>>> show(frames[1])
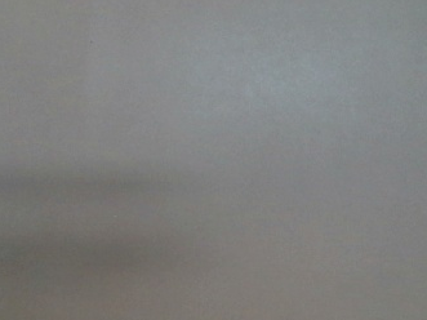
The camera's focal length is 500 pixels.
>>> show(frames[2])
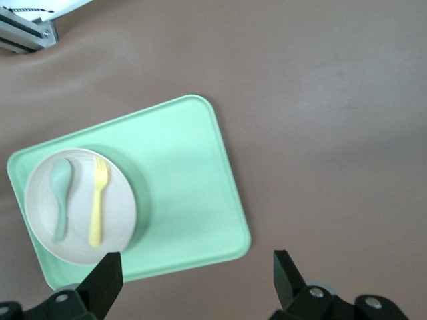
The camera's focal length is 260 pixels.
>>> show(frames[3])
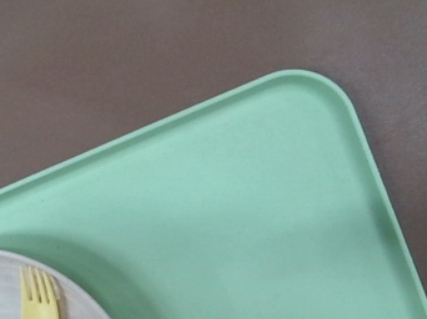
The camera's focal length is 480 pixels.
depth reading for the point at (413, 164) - 268 millimetres.
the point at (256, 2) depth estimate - 280 millimetres.
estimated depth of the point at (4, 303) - 281 millimetres.
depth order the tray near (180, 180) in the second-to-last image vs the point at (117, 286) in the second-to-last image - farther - The tray near (180, 180) in the second-to-last image.
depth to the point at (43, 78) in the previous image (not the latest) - 428 millimetres.
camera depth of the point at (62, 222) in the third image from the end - 621 millimetres.
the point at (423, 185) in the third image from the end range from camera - 643 millimetres.
